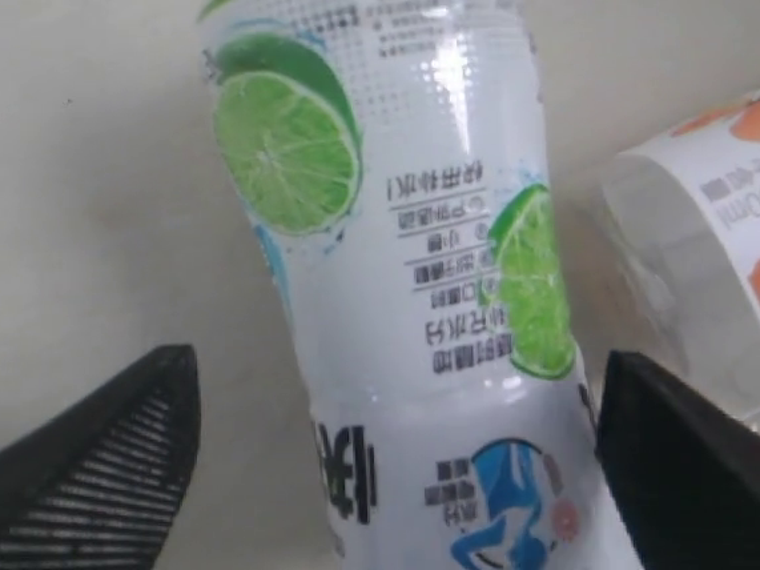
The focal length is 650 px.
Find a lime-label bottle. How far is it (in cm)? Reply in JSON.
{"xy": [405, 265], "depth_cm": 11.1}
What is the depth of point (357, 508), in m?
0.121
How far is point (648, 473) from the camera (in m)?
0.101
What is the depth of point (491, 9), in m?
0.115
